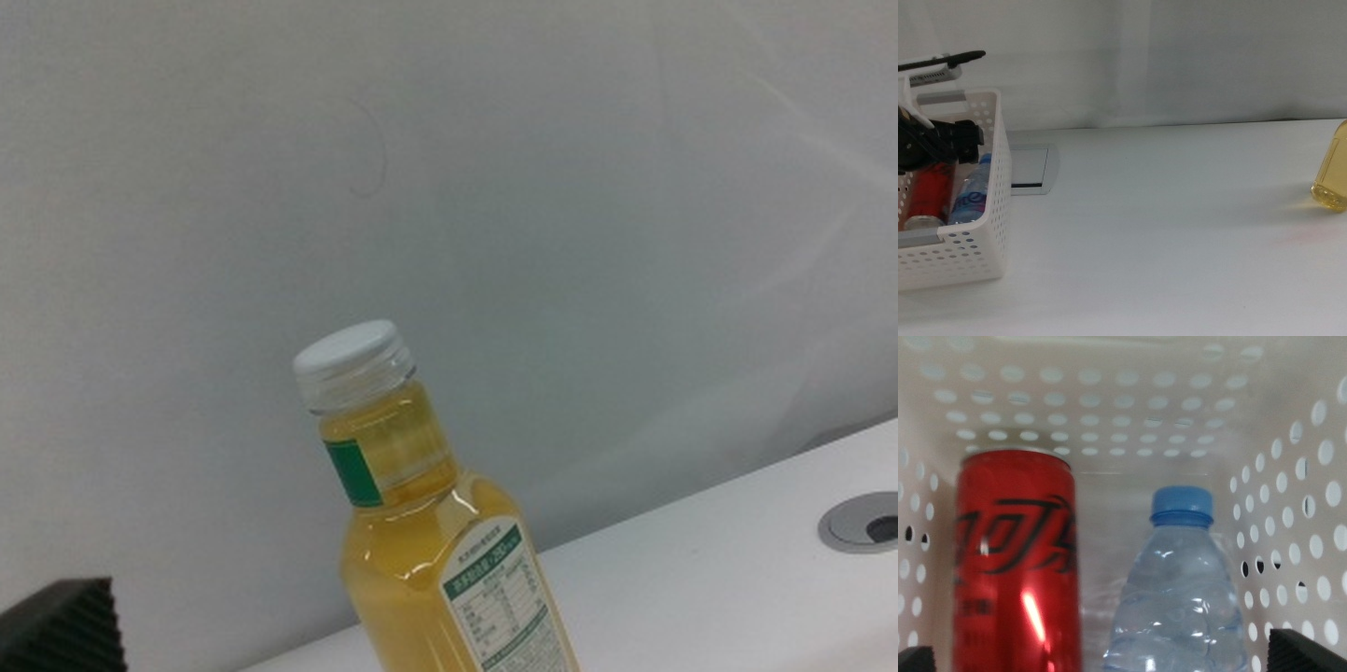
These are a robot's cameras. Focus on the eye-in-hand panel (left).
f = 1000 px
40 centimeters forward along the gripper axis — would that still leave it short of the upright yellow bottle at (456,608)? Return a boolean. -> false
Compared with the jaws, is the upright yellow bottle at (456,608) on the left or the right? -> left
